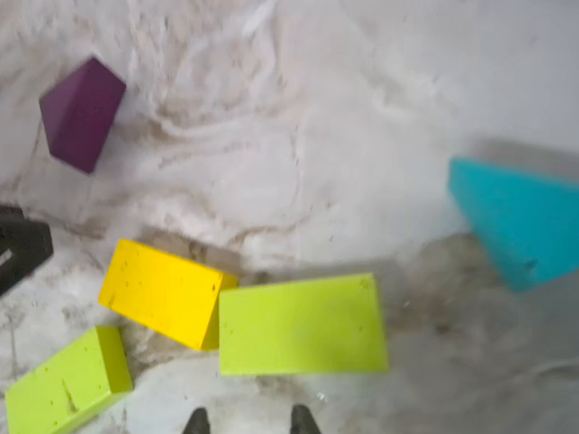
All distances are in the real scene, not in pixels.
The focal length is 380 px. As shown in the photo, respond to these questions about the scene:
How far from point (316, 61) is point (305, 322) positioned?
11.5 centimetres

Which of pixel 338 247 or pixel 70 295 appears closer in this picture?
pixel 338 247

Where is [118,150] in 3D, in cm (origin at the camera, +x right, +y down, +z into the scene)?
(-9.9, -3.6, 21.1)

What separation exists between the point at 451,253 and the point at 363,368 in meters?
0.050

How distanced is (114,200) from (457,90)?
173 millimetres

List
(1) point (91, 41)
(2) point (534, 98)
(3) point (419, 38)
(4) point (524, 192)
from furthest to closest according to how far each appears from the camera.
(1) point (91, 41), (3) point (419, 38), (2) point (534, 98), (4) point (524, 192)

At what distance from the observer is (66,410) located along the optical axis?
0.158m

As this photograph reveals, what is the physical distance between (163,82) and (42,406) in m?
0.165

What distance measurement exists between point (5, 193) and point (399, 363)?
252 millimetres

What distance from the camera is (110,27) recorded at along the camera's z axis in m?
0.245

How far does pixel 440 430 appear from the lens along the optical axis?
132 millimetres

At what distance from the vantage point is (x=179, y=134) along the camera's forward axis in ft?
0.655

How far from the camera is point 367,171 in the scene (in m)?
0.163

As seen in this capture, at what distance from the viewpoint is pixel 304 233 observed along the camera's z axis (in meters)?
0.164

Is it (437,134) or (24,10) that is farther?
(24,10)

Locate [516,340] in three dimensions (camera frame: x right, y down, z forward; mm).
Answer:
(72, 37, 132)

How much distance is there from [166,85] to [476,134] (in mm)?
159

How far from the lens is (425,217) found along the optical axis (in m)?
0.151

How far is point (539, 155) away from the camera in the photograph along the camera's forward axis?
0.477 feet

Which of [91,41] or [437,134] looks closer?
[437,134]

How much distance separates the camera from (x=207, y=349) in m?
0.152

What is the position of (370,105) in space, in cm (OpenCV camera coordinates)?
(3.4, -4.6, 17.1)

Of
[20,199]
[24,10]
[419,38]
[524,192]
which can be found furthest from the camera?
[24,10]
